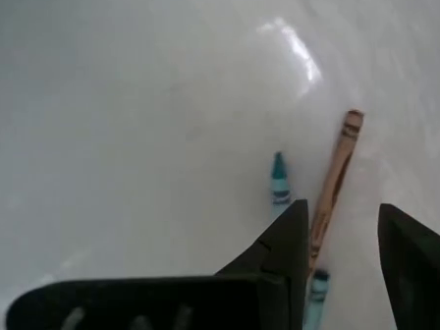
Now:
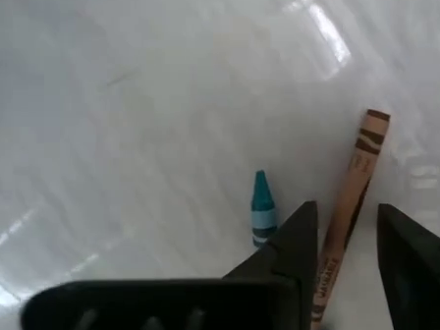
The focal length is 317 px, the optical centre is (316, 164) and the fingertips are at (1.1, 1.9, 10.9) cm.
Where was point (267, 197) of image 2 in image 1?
[283, 170]
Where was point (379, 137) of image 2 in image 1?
[356, 128]
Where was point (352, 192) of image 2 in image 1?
[338, 162]
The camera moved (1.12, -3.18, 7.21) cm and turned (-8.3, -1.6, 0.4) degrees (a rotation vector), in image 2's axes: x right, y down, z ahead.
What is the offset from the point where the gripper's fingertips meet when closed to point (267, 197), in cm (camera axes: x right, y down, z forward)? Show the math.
Match in image 1: (283, 170)
Lens distortion: small
Without the rotation = (283, 170) rotated by (8.3, 1.6, -0.4) degrees = (292, 124)
Shift in y = 124 − 197 = -73 px
Pixels from centre = 124 − 164 = -40 px
Depth = (focal length × move down − pixels from centre × move ahead) ÷ shift = (317 × (-3.18) − (-40) × 7.21) ÷ (-73) = (-1008.06 − (-288.4)) ÷ (-73) = -719.66 ÷ (-73) = 9.9 cm
Right of the camera = (x − centre x) × depth ÷ focal length = (267 − 316) × 9.9 ÷ 317 = -1.5 cm
Down from the camera = (y − centre y) × depth ÷ focal length = (197 − 164) × 9.9 ÷ 317 = 1.0 cm
Offset = (right, down, depth) − fingertips = (-1.5, 1.0, 9.9) − (1.1, 1.9, 10.9) = (-2.6, -0.9, -1.0) cm
Between the fingers? maybe
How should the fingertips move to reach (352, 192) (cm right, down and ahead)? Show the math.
Match in image 1: (338, 162)
Lens distortion: small
Without the rotation = (338, 162) rotated by (8.3, 1.6, -0.4) degrees = (347, 115)
Shift in y = 115 − 192 = -77 px
Pixels from centre = 115 − 164 = -49 px
Depth = (focal length × move down − pixels from centre × move ahead) ÷ shift = (317 × (-3.18) − (-49) × 7.21) ÷ (-77) = (-1008.06 − (-353.29)) ÷ (-77) = -654.77 ÷ (-77) = 8.5 cm
Right of the camera = (x − centre x) × depth ÷ focal length = (352 − 316) × 8.5 ÷ 317 = 1.0 cm
Down from the camera = (y − centre y) × depth ÷ focal length = (192 − 164) × 8.5 ÷ 317 = 0.8 cm
Offset = (right, down, depth) − fingertips = (1.0, 0.8, 8.5) − (1.1, 1.9, 10.9) = (-0.1, -1.1, -2.4) cm
Between the fingers? no
